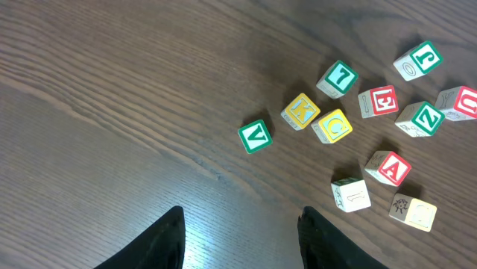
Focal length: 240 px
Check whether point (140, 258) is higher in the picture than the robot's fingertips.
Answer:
no
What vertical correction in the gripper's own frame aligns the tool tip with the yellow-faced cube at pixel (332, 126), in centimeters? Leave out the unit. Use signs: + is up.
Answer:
-3.9
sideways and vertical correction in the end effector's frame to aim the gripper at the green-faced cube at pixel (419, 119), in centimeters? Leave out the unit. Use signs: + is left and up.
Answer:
[-20.4, -3.2]
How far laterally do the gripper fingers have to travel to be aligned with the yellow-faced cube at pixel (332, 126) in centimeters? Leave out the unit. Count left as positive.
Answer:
-10.3
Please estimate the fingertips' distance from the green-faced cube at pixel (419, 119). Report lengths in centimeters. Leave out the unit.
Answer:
27.4
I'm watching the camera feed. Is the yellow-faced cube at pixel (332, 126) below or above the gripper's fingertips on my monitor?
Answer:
above
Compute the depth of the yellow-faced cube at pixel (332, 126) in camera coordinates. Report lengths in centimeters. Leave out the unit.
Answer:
27.1
